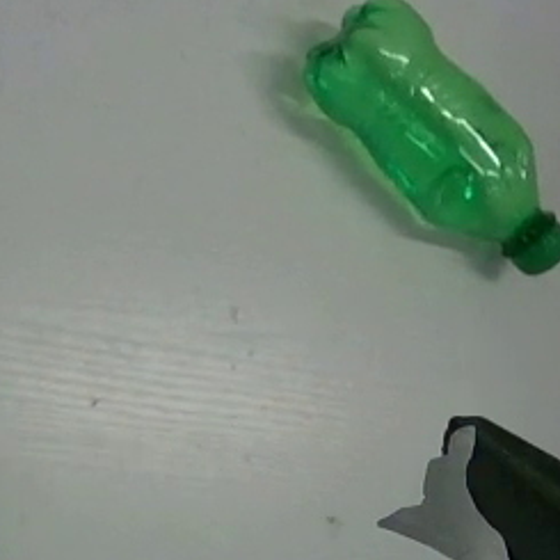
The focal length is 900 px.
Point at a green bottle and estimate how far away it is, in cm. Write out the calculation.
Location: (428, 129)
Edge pixels: (340, 30), (554, 265)
Span in the image = sqrt((554 - 340)^2 + (265 - 30)^2) = 318 px
Physical span ≈ 15.7 cm
Depth = focal length * physical span / span in the image = 900 * 15.7 / 318 = 44.4 cm
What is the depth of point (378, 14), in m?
0.405
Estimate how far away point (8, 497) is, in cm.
36.0
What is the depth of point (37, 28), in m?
0.388
